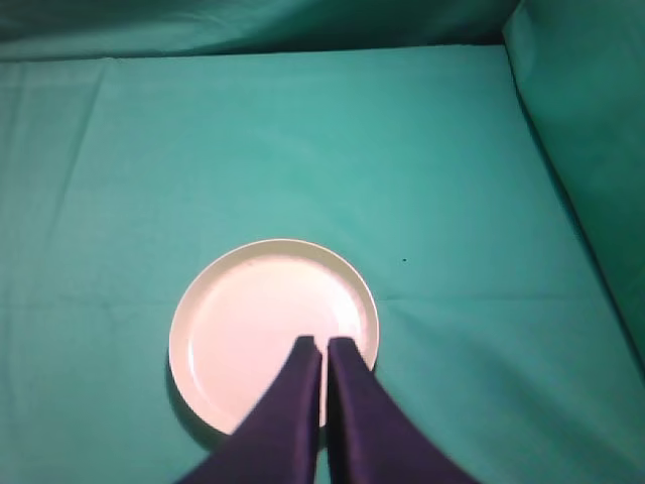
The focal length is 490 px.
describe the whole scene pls A pale, round plate lies on a surface covered in green cloth, with more green material along the top and right side. Dark gripper fingers reach in from the bottom edge and overlap part of the plate. There's also a tiny dark speck on the cloth to the right of the plate.
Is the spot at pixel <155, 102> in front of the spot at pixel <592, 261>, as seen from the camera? Nope
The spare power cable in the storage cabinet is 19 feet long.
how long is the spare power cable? The spare power cable is 19 feet long.
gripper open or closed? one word Closed
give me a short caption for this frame Pale plate on green cloth
